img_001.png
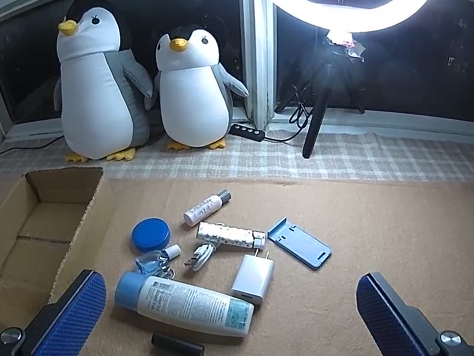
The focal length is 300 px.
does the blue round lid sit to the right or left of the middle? Left.
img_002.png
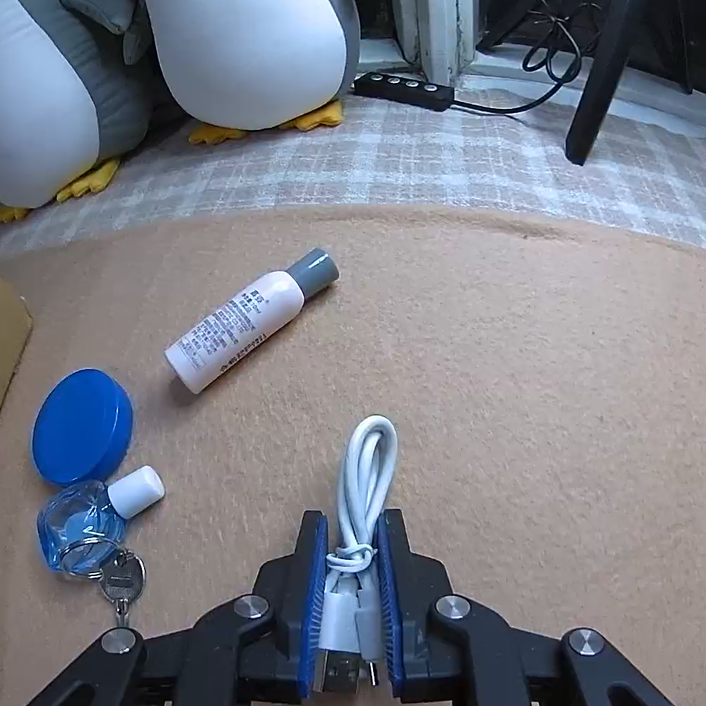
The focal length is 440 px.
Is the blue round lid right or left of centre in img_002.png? Left.
